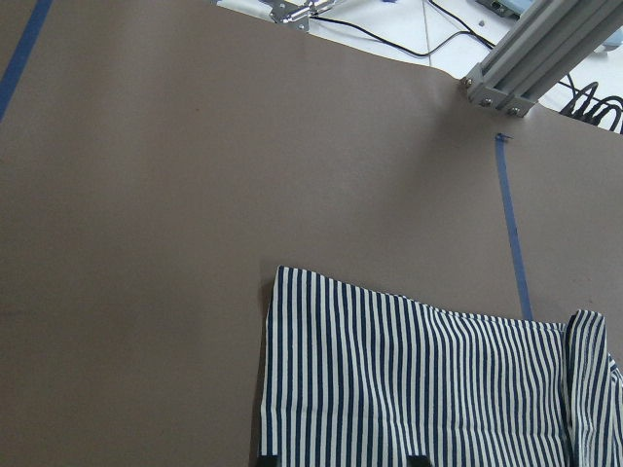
Need depth of the spot at pixel (x=421, y=440) from the camera.
A: 16.1 centimetres
B: 8.9 centimetres
C: 4.9 centimetres
D: 29.2 centimetres
D
Report the point-to-point distance between the spot at pixel (x=163, y=179) and the spot at pixel (x=313, y=89).
A: 15.5 centimetres
B: 8.2 centimetres
A
When you look at this picture and think about how far things are from the camera, which would you say is nearer, the spot at pixel (x=313, y=89) or the spot at pixel (x=501, y=449)?
A: the spot at pixel (x=501, y=449)
B: the spot at pixel (x=313, y=89)
A
